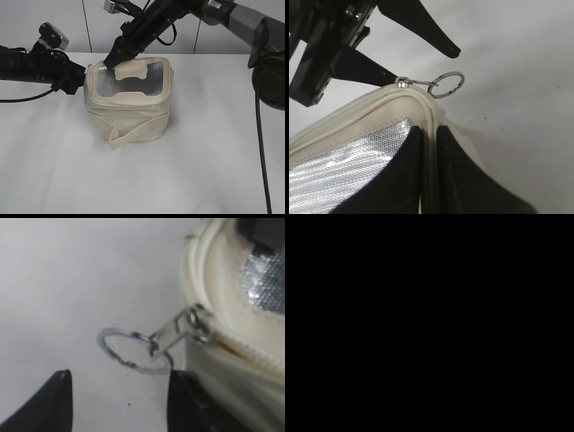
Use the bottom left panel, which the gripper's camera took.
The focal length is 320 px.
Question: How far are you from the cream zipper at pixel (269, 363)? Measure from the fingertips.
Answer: roughly 6.2 centimetres

